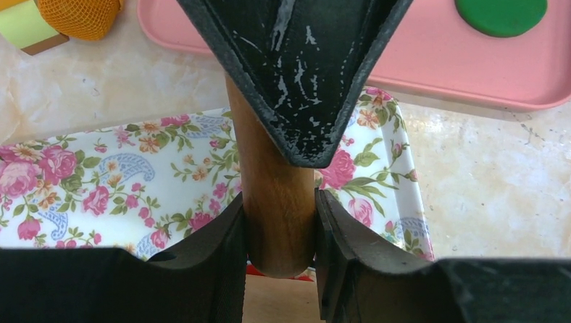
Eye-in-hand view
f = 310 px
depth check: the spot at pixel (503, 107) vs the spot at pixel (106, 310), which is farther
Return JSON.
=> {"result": "spot at pixel (503, 107)"}
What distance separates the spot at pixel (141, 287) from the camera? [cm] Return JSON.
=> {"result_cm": 4.2}
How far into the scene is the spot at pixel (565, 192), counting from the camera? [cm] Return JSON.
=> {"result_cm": 20.0}
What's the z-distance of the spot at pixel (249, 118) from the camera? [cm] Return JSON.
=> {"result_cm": 8.5}
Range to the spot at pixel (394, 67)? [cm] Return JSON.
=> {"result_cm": 21.6}
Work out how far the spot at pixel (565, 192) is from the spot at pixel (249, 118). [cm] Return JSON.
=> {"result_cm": 22.6}
